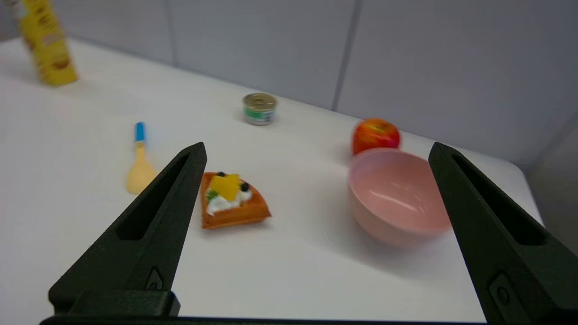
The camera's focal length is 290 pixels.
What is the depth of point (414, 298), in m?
0.344
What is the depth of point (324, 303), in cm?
33.1
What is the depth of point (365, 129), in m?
0.476
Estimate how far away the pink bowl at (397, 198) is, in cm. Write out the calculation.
Real size ≈ 14.6 cm
Edges: (375, 148), (412, 247)
Size in pixels = √((412 - 375)² + (247 - 148)²) = 106 px
Depth = focal length × real size / size in pixels = 290 × 14.6 / 106 = 39.9 cm
